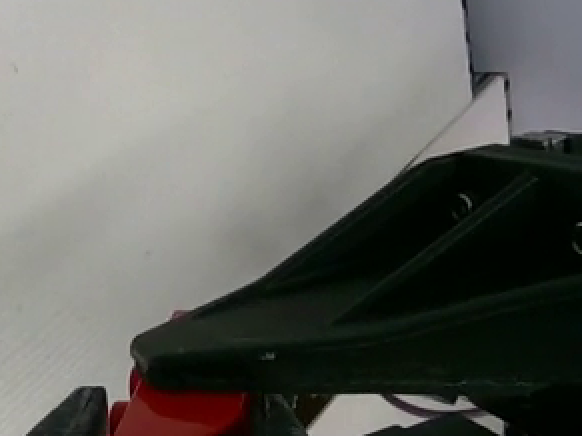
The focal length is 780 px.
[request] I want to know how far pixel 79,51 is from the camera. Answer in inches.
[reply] 15.3 inches
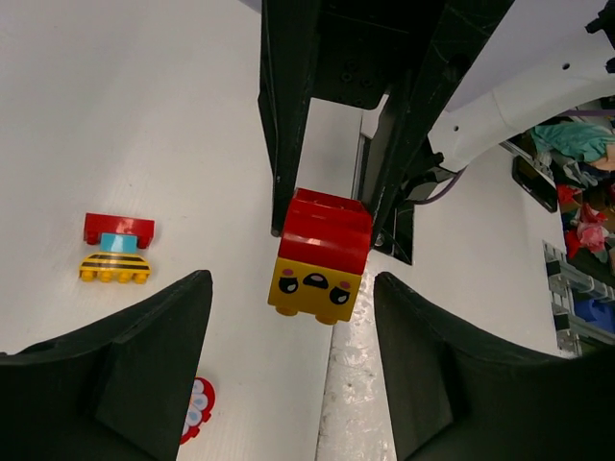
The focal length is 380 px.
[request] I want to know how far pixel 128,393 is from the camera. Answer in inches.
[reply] 3.2 inches
